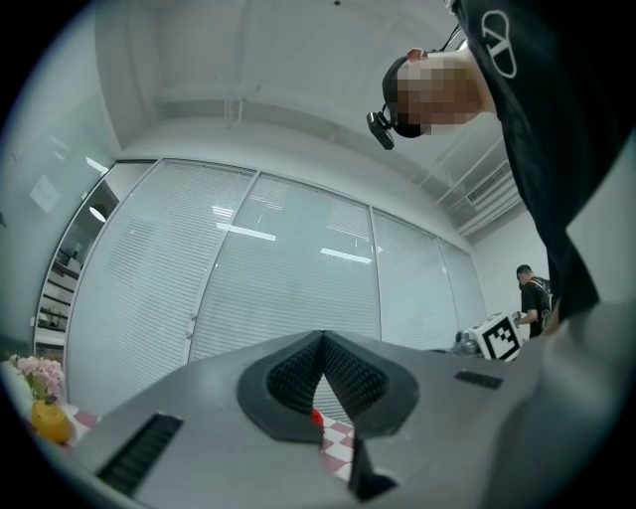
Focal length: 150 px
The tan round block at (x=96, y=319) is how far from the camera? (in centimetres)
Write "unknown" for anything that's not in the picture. unknown
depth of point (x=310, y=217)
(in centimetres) The camera is separated from point (x=310, y=217) by 108.6 cm.
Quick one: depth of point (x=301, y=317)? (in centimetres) Point (x=301, y=317) lies at roughly 76.7 cm from the camera.
